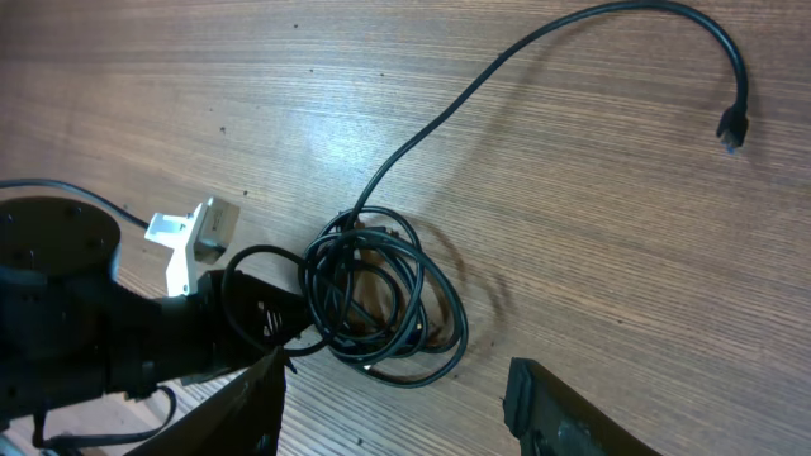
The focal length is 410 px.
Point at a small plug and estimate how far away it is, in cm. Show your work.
Position in the image: (733, 126)
Opposite edges: (726, 149), (739, 107)
Size in the image = √((739 - 726)² + (149 - 107)²) = 44 px
Real size ≈ 2.6 cm
Depth = focal length · real size / size in the image = 410 · 2.6 / 44 = 24.2 cm
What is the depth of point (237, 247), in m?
0.415
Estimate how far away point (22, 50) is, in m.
0.622
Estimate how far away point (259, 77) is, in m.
0.422
